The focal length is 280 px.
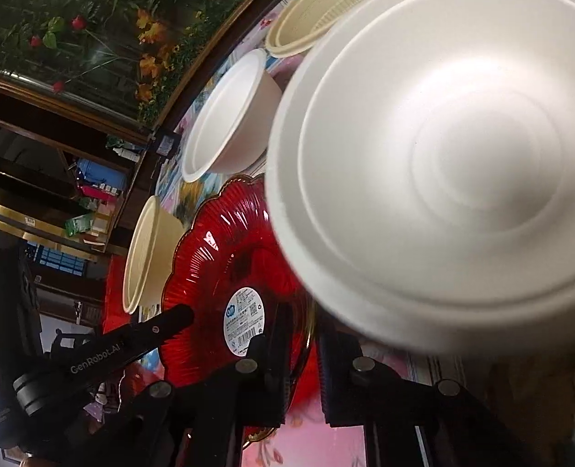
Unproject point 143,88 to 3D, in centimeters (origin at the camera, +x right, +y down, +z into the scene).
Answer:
(-71.8, -71.2, 112.5)

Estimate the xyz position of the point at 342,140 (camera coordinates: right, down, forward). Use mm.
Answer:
(23, -39, 113)

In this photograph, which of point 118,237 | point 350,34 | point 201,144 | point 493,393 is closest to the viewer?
point 493,393

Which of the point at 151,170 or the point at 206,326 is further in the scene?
the point at 151,170

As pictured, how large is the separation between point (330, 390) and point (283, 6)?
50.4 cm

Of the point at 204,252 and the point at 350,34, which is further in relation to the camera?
the point at 204,252

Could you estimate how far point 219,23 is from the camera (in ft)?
3.041

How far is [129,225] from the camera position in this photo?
1623 mm

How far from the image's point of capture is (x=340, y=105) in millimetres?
110

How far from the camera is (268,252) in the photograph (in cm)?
16.4

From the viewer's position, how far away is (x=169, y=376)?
16.4 centimetres

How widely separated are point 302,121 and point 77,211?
2366 millimetres

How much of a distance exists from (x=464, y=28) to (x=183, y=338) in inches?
9.55

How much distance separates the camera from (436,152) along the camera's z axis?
10.9 cm

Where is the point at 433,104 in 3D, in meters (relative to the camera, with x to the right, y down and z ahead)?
(0.069, -0.062, 0.111)

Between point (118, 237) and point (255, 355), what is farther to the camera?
point (118, 237)

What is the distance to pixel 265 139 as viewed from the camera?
20.4cm

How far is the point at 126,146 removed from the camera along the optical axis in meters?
1.340

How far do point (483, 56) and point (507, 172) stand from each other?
0.173 feet

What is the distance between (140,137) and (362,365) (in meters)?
1.580

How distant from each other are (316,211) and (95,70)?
151.7cm

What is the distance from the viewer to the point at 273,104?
0.626 feet

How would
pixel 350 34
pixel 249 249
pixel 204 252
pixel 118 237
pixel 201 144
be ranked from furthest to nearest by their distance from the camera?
pixel 118 237 > pixel 201 144 > pixel 204 252 > pixel 249 249 > pixel 350 34
